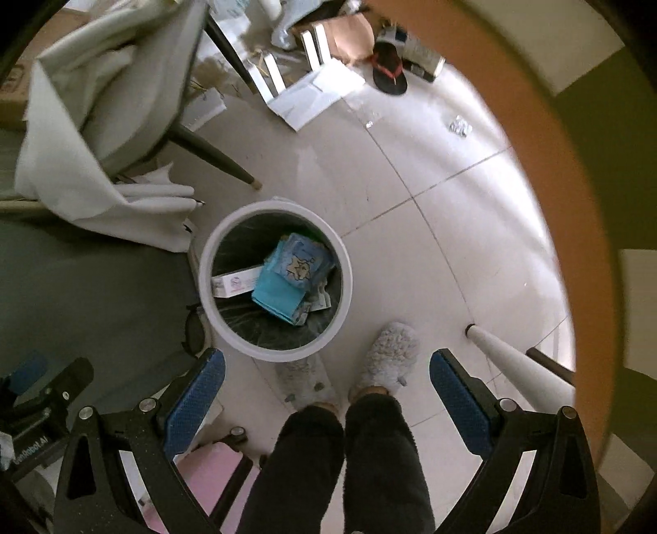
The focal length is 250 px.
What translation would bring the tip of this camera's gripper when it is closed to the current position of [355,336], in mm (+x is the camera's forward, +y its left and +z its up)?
(489, -72, -107)

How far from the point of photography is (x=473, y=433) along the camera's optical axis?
6.4cm

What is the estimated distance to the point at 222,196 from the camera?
622mm

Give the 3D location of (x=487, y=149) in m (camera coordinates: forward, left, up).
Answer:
(0.526, -0.443, 0.353)

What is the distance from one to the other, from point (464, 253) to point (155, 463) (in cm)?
66.3

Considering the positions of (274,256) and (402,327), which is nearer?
(274,256)

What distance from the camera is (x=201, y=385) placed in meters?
0.084

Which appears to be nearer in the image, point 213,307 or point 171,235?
point 213,307

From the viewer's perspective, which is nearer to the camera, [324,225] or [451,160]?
[324,225]

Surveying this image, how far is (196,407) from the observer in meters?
0.076

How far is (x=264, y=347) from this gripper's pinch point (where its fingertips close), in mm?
296

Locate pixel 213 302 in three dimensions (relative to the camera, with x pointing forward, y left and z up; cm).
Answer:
(39.1, 18.7, -3.9)

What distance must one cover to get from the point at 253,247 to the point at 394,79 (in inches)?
23.18

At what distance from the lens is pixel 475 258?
1.848 feet

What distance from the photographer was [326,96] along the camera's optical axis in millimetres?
546

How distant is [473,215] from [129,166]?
0.714 m

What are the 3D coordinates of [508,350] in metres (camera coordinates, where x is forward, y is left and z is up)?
(0.400, -0.368, -0.146)

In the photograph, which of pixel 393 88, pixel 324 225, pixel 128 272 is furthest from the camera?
pixel 393 88

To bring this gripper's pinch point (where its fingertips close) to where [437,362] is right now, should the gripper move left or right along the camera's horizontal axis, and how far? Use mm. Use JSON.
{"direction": "right", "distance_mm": 48}

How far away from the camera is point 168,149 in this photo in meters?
0.626

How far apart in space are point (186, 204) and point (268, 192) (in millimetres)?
216

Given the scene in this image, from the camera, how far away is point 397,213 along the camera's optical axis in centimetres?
57.7

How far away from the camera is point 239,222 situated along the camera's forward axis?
375mm

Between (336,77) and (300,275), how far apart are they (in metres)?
0.562

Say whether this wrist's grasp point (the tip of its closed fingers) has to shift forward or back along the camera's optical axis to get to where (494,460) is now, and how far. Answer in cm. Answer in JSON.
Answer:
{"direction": "back", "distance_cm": 8.6}

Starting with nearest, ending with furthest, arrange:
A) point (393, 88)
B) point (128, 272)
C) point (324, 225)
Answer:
point (324, 225) → point (128, 272) → point (393, 88)

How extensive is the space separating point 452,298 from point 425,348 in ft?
0.473
